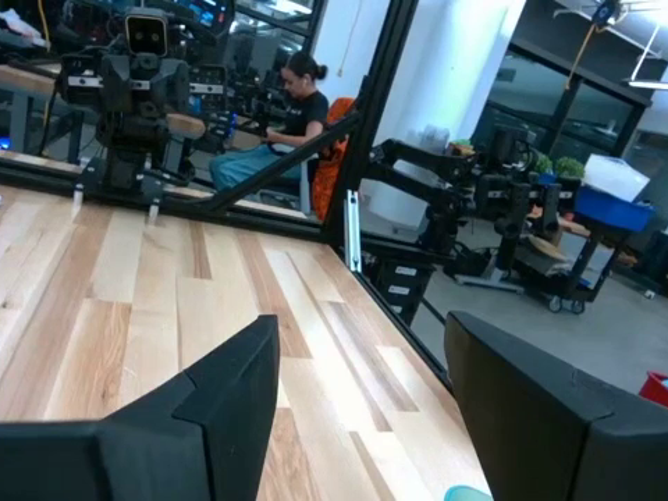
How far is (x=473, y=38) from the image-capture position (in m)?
3.41

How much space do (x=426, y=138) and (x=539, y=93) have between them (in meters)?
1.58

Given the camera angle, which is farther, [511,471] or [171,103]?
[171,103]

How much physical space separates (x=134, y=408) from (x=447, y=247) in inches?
37.90

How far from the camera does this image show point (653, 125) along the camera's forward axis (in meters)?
4.59

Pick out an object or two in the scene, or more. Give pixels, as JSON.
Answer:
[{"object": "person", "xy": [309, 114]}]

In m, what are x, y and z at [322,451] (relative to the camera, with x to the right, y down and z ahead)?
(-0.009, 0.154, 0.342)

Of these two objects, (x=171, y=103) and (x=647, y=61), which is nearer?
(x=171, y=103)

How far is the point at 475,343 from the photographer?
0.09 meters

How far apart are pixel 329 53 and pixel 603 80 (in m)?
2.68

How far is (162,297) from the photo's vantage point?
0.48 meters

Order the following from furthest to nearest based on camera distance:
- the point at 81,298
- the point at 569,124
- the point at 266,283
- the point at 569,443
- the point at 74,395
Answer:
1. the point at 569,124
2. the point at 266,283
3. the point at 81,298
4. the point at 74,395
5. the point at 569,443

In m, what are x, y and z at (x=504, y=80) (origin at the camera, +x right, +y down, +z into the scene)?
(1.589, -1.592, 4.254)

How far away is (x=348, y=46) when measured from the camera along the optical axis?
411.1cm

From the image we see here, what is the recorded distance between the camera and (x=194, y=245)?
2.091 ft

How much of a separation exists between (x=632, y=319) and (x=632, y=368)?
1211 mm

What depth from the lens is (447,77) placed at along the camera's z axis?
11.466 feet

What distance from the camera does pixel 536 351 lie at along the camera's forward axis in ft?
0.27
